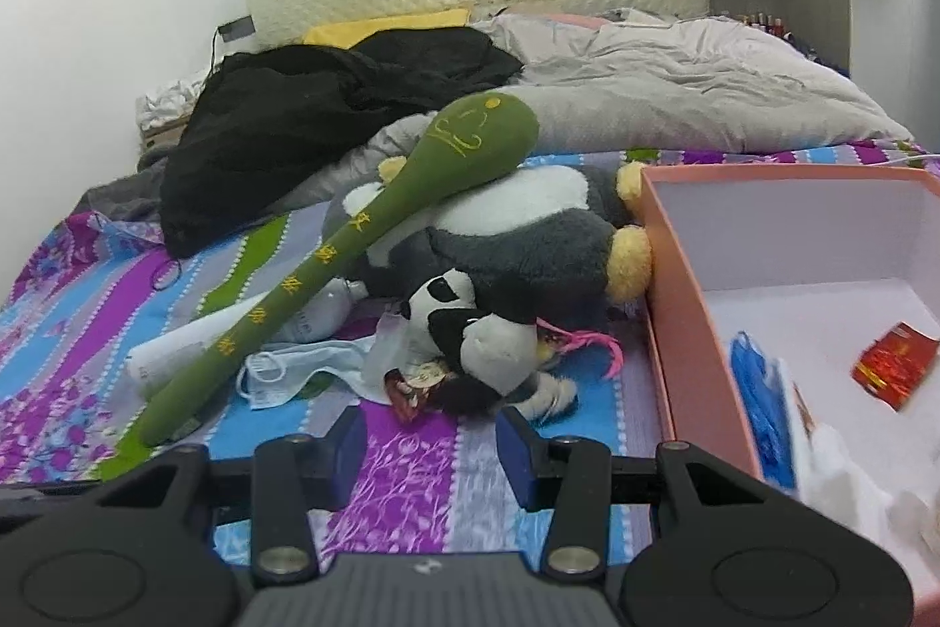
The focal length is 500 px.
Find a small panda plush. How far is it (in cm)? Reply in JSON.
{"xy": [490, 346], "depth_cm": 32.6}
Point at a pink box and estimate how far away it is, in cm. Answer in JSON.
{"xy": [813, 258], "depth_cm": 34.5}
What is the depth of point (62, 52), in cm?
120.2
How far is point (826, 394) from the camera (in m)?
0.266
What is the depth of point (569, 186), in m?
0.388
